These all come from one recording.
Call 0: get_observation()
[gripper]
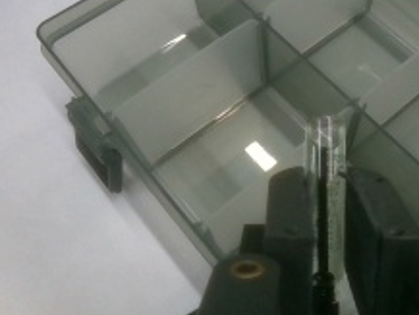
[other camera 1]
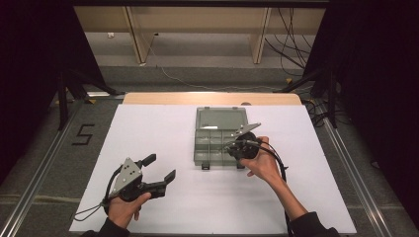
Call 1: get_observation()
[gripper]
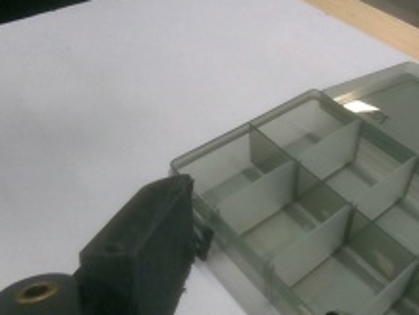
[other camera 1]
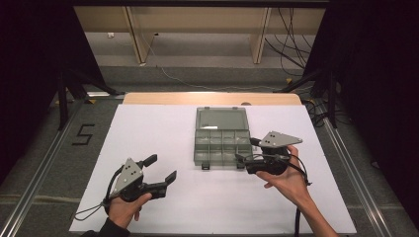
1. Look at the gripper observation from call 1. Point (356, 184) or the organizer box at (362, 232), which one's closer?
The organizer box at (362, 232).
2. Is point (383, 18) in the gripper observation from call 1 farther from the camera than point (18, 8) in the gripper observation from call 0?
Yes.
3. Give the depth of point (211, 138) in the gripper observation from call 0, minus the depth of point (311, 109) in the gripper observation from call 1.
-14.1 centimeters.
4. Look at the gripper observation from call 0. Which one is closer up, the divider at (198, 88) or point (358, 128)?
Point (358, 128).
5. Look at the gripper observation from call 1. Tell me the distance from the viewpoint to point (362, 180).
Roughly 29.7 centimeters.
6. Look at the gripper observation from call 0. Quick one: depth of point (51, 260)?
Roughly 16.9 centimeters.
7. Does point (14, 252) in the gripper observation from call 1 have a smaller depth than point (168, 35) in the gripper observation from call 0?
No.
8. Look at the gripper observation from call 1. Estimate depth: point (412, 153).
Roughly 25.7 centimeters.
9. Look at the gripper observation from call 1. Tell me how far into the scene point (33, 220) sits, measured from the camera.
Roughly 30.2 centimeters.
